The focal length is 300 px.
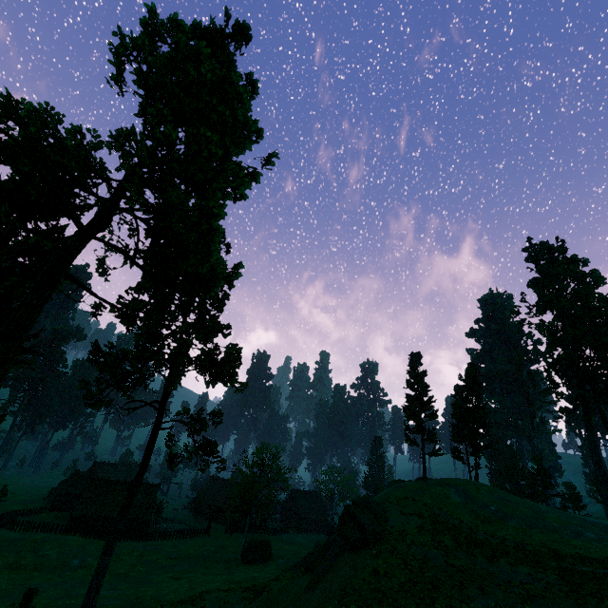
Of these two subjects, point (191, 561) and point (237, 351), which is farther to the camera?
point (191, 561)

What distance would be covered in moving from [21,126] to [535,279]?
212ft

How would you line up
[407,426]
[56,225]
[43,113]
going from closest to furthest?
[43,113] → [56,225] → [407,426]

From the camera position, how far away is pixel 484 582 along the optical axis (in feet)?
61.0

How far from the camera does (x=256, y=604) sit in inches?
914

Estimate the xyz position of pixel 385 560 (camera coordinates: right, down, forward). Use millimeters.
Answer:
(5636, 17831, 21094)

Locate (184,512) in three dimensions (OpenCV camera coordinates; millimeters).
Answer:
(-27968, 48916, 71312)

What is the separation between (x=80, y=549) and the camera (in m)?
38.2

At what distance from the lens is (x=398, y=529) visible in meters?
24.2

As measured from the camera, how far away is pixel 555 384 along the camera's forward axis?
47750mm

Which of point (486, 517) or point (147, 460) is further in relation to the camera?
point (486, 517)

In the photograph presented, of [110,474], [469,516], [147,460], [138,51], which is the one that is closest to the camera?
[138,51]

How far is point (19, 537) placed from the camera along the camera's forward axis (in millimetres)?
37781

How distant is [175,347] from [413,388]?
32.9 meters

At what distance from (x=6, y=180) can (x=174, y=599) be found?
3692 cm

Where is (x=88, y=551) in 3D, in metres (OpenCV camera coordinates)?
(-27.21, 31.29, 38.44)

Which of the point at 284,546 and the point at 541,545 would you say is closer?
the point at 541,545

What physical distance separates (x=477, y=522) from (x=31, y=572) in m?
46.6

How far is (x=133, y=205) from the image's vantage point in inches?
555

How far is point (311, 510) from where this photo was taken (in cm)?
7188

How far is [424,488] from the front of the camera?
34688 millimetres

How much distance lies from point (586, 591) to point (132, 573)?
43.7 m

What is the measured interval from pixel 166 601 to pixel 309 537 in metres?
47.8
